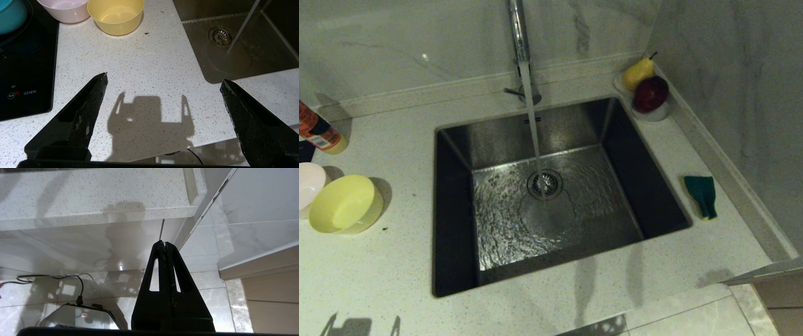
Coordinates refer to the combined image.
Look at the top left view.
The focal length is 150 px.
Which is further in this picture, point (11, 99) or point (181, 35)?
point (181, 35)

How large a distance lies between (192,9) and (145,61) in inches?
17.19

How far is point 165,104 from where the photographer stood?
27.4 cm

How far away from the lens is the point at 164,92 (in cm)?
28.4

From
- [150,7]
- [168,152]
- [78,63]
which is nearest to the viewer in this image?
[168,152]

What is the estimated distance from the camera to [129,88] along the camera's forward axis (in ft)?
0.94

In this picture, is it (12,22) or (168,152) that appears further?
(12,22)

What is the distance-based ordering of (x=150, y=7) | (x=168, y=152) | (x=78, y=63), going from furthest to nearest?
(x=150, y=7), (x=78, y=63), (x=168, y=152)

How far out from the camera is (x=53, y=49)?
1.058 feet

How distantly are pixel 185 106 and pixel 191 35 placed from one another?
1.505 feet

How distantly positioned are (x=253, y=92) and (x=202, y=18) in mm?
483

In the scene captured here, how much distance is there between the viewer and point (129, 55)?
0.32 m

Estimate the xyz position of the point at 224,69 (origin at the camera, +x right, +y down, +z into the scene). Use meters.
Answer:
(0.285, -0.066, 0.580)

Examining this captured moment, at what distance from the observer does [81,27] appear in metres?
0.35

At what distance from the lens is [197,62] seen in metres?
0.32

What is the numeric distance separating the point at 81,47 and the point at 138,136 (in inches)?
8.82

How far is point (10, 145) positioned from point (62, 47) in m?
0.20

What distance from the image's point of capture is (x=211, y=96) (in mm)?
282

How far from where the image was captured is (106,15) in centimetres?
36.2

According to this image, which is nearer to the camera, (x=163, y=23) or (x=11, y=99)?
(x=11, y=99)

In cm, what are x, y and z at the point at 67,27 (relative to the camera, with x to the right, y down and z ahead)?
(-19.4, -13.7, 35.2)

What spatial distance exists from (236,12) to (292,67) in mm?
313

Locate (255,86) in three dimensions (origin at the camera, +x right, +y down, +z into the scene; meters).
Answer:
(0.205, 0.001, 0.293)
